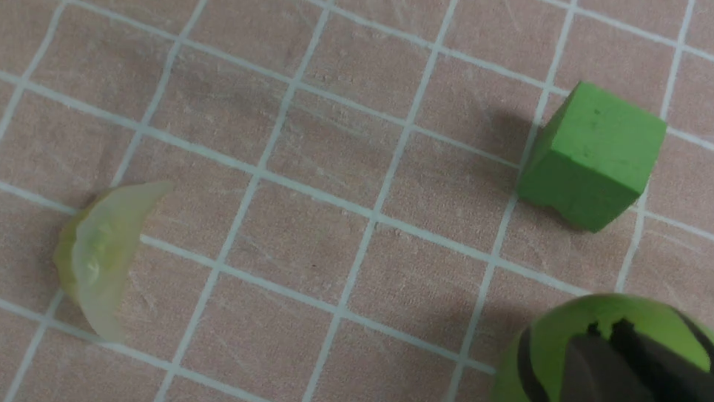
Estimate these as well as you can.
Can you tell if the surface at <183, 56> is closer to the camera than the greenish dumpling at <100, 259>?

no

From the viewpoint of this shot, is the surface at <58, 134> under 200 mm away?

no

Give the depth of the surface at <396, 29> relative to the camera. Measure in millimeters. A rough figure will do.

Maybe 286 mm.

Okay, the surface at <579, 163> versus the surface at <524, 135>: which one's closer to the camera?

The surface at <579, 163> is the nearer one.

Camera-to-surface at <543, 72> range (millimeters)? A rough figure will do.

Roughly 285 mm from the viewpoint.

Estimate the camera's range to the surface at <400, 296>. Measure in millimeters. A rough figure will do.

Estimated at 252 mm.

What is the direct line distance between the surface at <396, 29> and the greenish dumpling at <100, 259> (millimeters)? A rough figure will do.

Roughly 151 mm in a straight line.

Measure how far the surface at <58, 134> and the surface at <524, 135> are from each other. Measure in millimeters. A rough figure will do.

~184 mm

